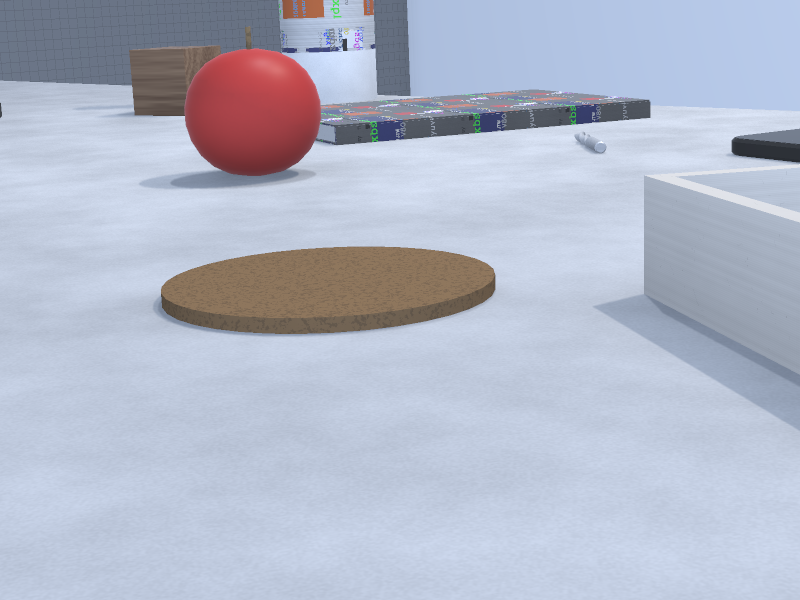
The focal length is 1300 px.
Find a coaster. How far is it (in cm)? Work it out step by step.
Position in the image: (328, 290)
Edges: (161, 297), (494, 283)
Apparent span = √((494 - 161)² + (297 - 283)²) = 333 px
Real span ≈ 8.8 cm
Depth = focal length × real span / apparent span = 1300 × 8.8 / 333 = 34.4 cm
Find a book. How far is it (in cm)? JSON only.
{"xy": [470, 114], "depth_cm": 76.0}
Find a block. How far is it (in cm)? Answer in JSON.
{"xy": [166, 77], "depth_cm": 96.7}
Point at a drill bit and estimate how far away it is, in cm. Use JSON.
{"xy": [591, 142], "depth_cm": 65.3}
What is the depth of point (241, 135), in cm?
58.1
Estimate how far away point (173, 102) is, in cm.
96.9
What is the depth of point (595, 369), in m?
0.277
